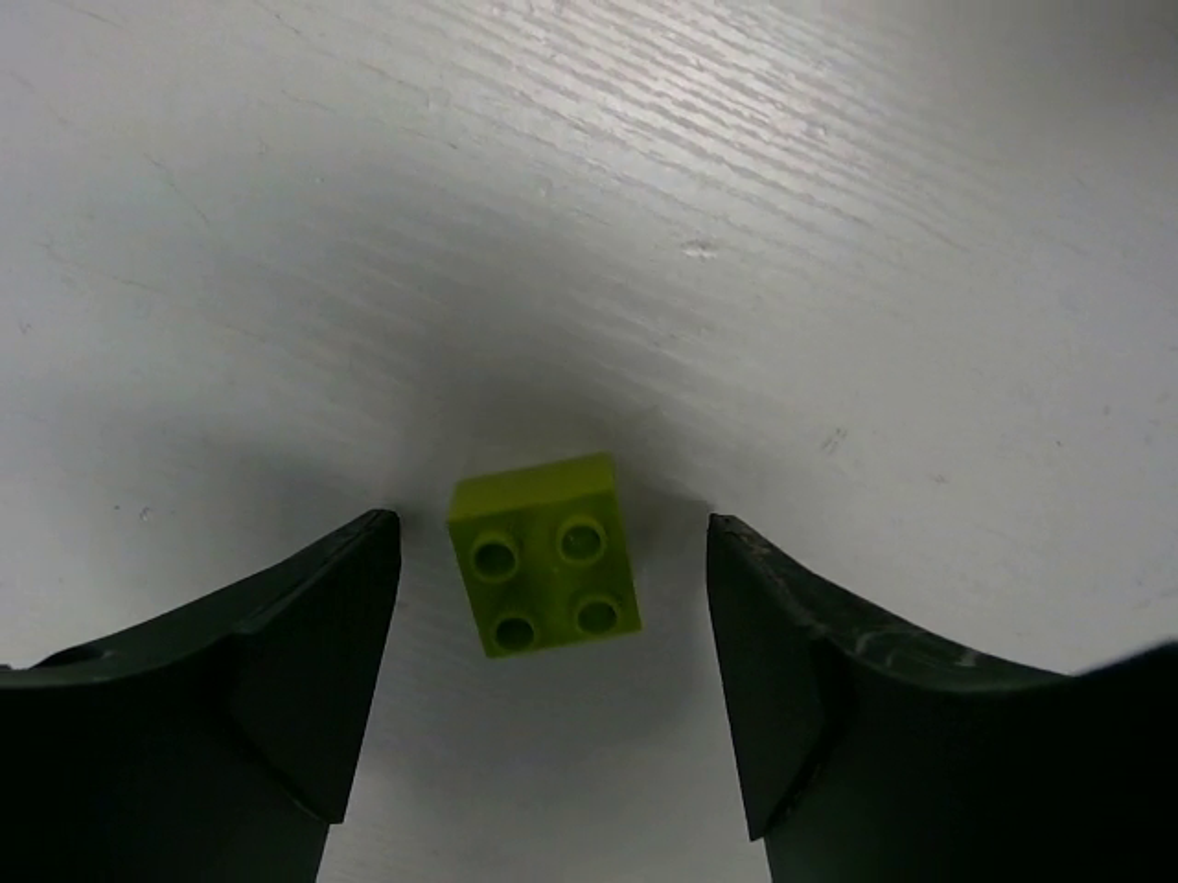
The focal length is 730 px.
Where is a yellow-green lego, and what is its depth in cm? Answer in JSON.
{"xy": [538, 538], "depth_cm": 13.4}
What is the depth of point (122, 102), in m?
0.124
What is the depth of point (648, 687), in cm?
16.8
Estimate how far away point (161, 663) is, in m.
0.070
